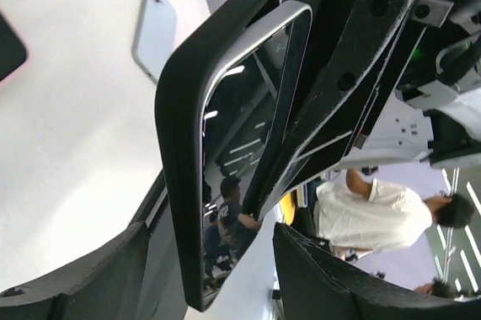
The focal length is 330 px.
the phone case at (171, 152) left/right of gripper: left
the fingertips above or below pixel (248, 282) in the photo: above
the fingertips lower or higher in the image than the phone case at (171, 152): lower
